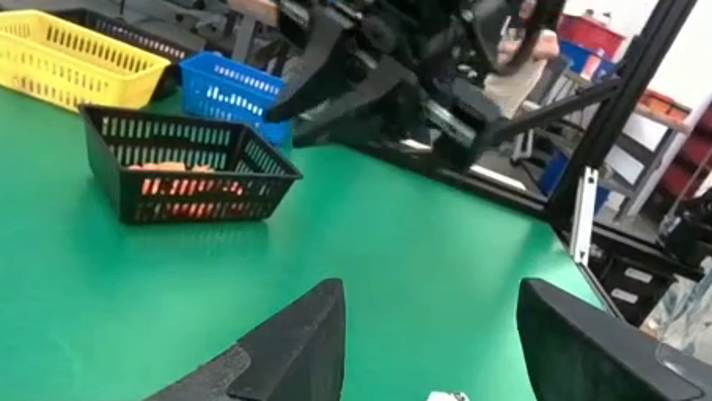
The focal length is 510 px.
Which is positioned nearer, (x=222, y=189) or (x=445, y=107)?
(x=445, y=107)

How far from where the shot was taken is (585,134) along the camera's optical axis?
742 millimetres

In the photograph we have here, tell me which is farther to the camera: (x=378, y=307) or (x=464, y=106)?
(x=378, y=307)

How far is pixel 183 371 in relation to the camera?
29.6 cm

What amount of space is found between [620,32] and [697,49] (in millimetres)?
540

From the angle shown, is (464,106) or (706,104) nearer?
(464,106)

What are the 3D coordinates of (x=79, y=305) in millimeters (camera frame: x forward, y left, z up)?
(314, 167, -64)

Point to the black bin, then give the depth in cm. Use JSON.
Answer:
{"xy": [194, 181], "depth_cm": 41.4}

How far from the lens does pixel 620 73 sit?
0.699 m

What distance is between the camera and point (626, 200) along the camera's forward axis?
332.5 centimetres

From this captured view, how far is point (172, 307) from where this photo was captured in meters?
0.340

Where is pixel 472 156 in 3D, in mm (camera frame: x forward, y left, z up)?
(327, -76, 28)

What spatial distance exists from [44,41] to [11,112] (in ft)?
0.465

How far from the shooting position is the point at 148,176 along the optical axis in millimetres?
390

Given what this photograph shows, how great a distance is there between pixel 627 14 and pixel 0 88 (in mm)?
3814

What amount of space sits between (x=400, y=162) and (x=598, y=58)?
3047 millimetres

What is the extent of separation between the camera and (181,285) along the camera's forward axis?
36.5cm

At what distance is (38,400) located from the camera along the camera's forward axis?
9.84 inches
